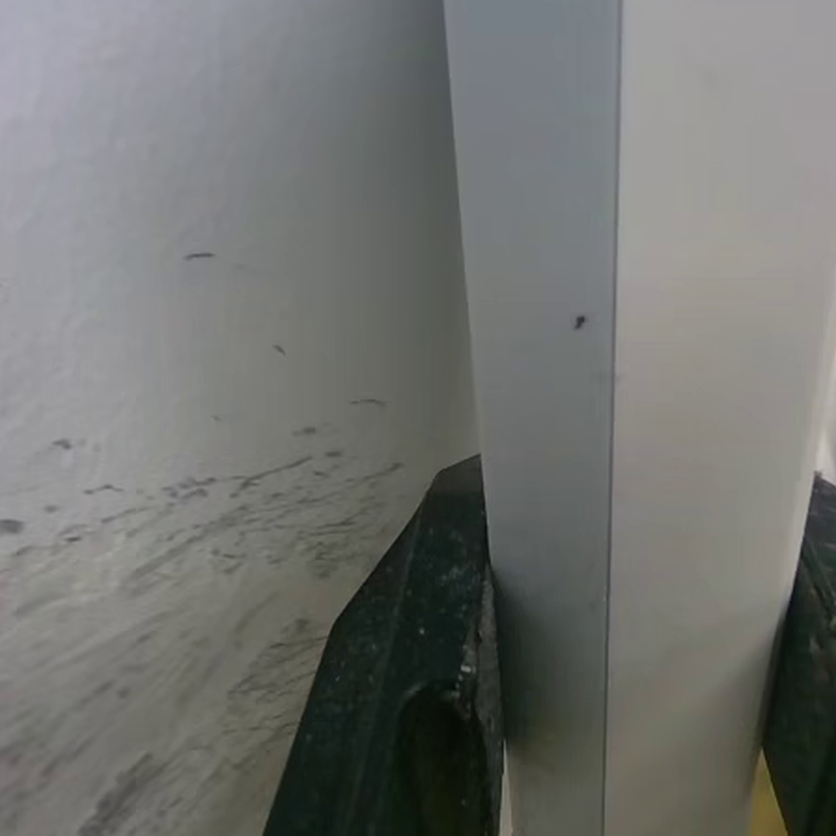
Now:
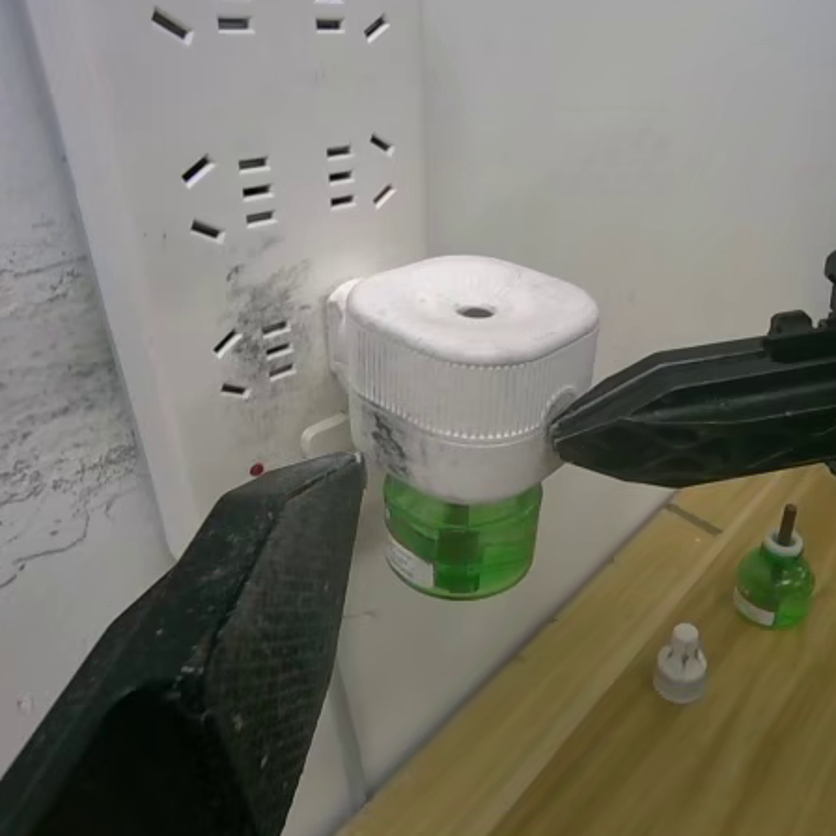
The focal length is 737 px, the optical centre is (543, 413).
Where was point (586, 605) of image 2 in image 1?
hidden
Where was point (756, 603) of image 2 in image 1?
hidden
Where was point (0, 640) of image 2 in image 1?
out of view
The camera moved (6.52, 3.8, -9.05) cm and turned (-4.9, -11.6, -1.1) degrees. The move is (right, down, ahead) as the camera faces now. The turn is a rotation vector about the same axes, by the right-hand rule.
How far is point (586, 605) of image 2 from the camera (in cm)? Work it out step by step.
Same point in image 1: hidden, so can't triangulate
Depth ~ 44.4 cm
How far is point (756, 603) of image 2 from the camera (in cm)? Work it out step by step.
Same point in image 1: hidden, so can't triangulate
Depth ~ 42.5 cm
